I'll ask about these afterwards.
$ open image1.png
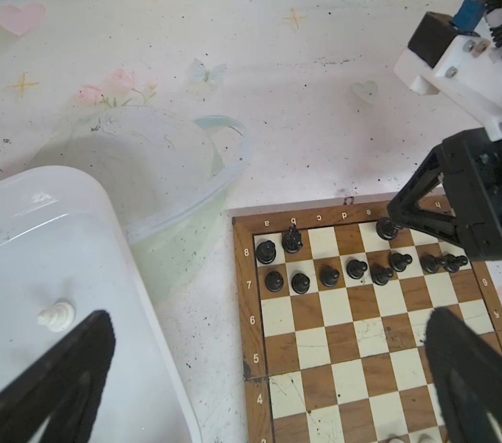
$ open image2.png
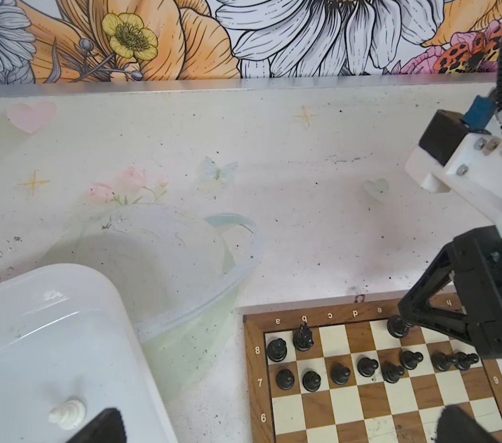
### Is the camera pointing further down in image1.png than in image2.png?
yes

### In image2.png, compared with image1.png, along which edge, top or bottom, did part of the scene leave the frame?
bottom

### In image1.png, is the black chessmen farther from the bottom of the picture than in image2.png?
yes

